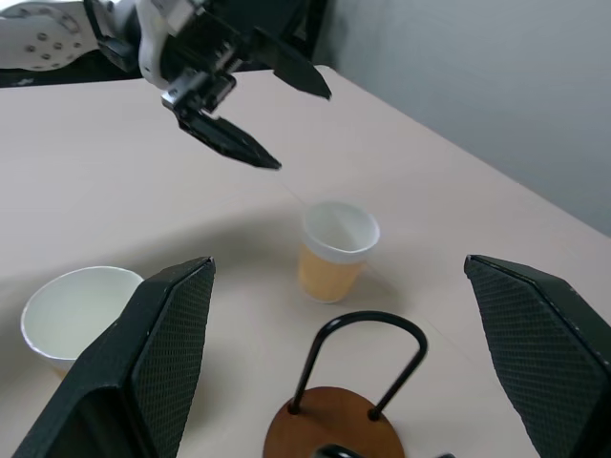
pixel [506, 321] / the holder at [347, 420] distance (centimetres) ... 23.5
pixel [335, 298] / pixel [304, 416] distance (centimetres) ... 12.2
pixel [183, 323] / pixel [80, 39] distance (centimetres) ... 27.8
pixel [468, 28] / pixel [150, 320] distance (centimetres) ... 96.6
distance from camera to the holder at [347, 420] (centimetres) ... 28.3
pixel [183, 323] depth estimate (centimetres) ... 7.8
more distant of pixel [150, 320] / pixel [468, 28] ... pixel [468, 28]
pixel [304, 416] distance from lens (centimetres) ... 28.1
